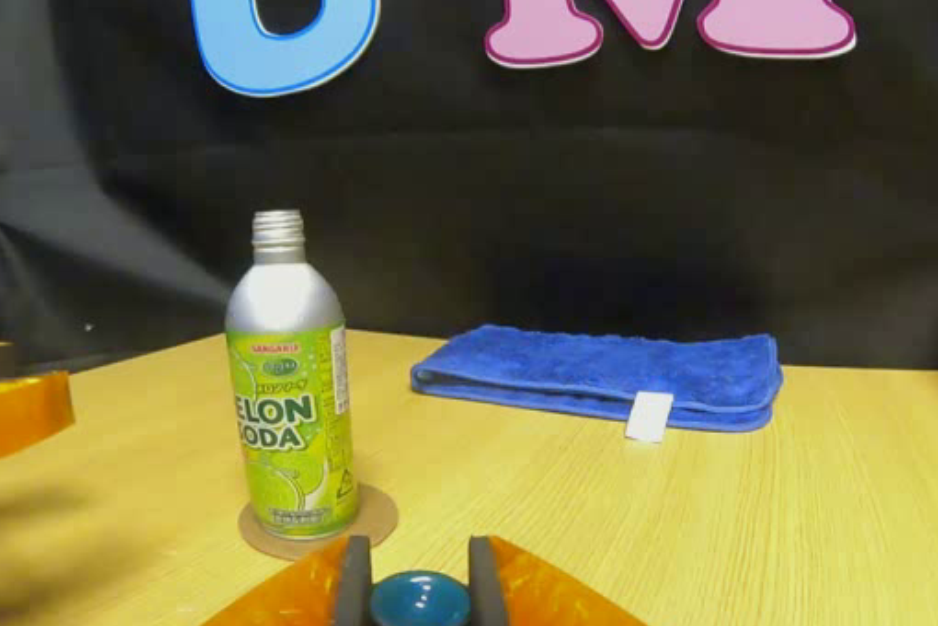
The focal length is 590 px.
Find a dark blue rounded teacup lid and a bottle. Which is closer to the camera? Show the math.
Dark blue rounded teacup lid: pixel (416, 601), depth ≈ 10.7 cm
Bottle: pixel (285, 321), depth ≈ 29.2 cm
Depths: 10.7 < 29.2
Answer: dark blue rounded teacup lid
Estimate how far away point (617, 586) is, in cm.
24.9
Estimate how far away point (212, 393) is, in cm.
56.4
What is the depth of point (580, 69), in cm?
53.0
